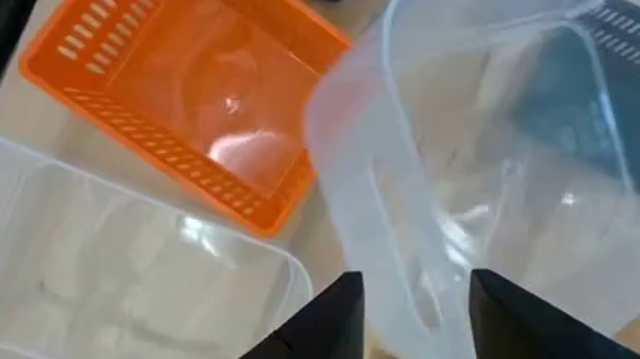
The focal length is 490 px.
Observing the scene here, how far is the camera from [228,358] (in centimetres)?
35.9

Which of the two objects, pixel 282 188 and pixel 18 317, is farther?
pixel 18 317

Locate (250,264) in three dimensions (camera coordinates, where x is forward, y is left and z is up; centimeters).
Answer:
(36.0, 4.9, -6.2)

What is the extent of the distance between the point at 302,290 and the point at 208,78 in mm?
161

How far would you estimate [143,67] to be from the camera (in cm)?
32.3

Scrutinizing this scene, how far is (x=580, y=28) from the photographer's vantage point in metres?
0.358

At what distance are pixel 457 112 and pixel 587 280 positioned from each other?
0.170 meters

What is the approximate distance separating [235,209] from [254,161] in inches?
2.33

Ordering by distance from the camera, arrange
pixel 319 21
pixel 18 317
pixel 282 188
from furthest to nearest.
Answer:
pixel 18 317, pixel 282 188, pixel 319 21

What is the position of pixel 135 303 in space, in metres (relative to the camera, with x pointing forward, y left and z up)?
(0.358, 0.129, -0.089)

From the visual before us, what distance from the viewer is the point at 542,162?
0.367 metres

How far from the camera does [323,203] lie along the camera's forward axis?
0.365m

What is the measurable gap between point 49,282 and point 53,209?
5.1 centimetres

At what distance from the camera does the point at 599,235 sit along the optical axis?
0.367 m

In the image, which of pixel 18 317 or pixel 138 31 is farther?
pixel 18 317

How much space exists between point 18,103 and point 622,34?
0.430 metres

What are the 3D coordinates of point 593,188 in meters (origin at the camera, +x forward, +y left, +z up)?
(0.367, -0.217, -0.007)

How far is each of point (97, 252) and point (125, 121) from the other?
11.6 centimetres

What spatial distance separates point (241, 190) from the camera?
30.8 centimetres

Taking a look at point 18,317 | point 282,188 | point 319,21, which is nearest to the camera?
point 319,21

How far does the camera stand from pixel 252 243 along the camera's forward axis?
1.184 ft

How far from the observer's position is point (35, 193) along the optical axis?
35.8 centimetres

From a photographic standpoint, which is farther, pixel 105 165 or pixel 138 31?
pixel 105 165
